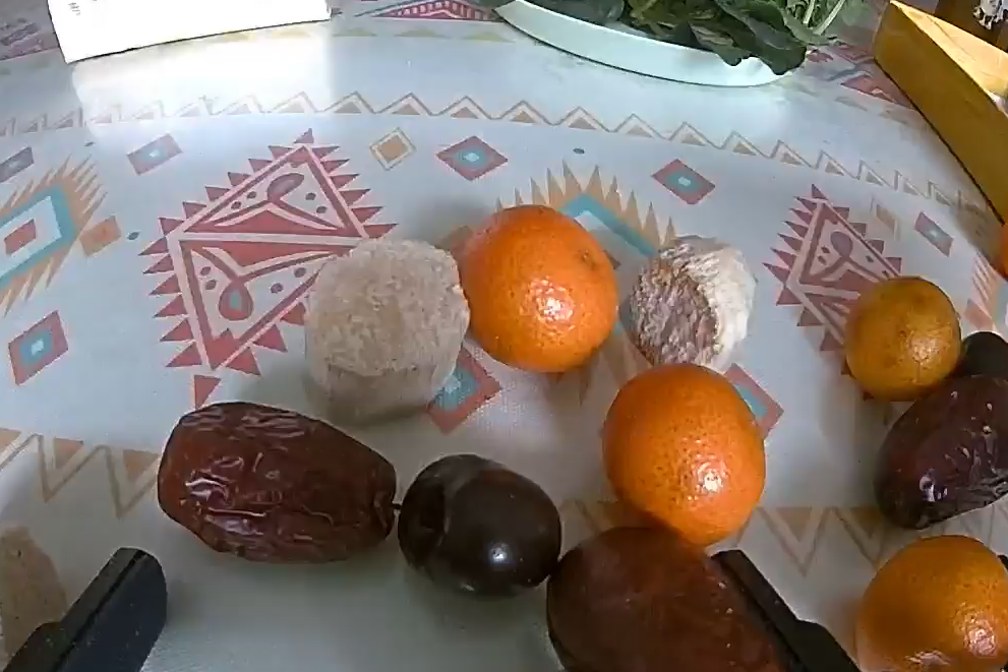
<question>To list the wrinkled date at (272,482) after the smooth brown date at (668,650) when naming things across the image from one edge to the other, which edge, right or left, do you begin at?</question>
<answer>Right</answer>
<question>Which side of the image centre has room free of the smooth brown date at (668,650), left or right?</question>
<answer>Left</answer>
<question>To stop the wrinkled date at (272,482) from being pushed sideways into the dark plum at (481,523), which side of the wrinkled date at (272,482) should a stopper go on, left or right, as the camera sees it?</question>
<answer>Right</answer>
